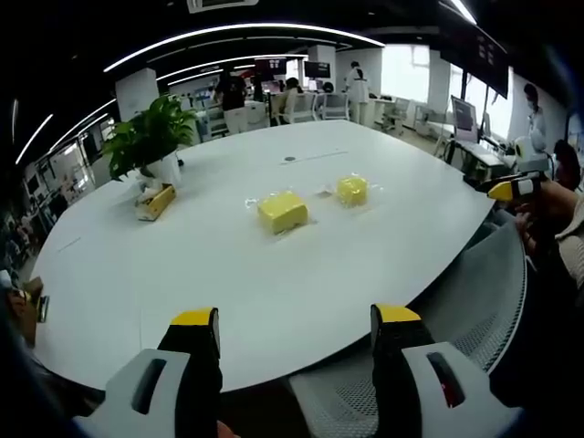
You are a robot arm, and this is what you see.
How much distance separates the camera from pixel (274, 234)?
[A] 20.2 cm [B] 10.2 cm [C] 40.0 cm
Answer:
[C]
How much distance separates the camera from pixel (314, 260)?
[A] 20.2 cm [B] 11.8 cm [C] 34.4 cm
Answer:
[C]
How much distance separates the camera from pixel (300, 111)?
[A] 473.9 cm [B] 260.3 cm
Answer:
[B]
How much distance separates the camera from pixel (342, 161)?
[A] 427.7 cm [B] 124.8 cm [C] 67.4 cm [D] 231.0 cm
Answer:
[C]
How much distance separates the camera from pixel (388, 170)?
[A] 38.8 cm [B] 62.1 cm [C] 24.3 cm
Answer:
[B]
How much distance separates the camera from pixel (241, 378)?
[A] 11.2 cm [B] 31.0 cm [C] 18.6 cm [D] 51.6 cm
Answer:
[C]
